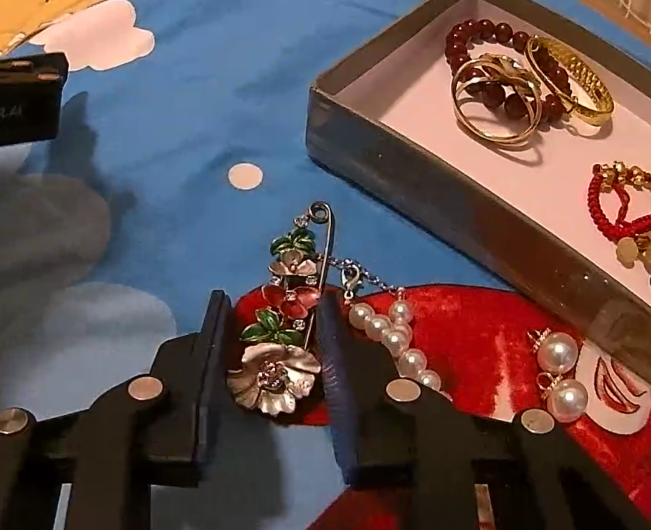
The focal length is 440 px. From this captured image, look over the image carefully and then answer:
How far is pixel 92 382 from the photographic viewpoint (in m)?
0.11

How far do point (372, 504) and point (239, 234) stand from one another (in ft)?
0.31

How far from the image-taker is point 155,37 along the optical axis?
0.638 ft

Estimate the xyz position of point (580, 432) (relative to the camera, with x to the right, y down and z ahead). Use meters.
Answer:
(0.083, 0.057, 0.119)

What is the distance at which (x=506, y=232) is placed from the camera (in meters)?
0.13

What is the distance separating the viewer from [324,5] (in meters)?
0.22

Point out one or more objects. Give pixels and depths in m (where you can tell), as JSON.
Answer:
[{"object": "pearl bracelet", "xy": [395, 333]}, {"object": "dark bead bracelet", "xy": [465, 39]}, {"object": "long pin", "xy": [286, 305], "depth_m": 0.133}, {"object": "red cord bracelet", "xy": [627, 199]}, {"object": "grey tray", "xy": [384, 154], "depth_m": 0.138}]

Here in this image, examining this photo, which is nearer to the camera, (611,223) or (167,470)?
(167,470)

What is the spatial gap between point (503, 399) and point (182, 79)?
182 millimetres

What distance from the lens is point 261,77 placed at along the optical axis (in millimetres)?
186

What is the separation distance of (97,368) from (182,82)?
130 millimetres

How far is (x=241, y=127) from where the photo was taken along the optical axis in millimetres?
169

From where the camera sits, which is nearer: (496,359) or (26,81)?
(26,81)

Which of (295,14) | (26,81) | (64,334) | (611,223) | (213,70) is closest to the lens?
(26,81)

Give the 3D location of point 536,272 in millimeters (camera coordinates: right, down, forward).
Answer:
(68, 4, 131)

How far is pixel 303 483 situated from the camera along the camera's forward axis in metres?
0.11

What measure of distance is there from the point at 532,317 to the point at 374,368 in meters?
0.08

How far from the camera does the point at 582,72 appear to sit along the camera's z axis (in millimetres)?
208
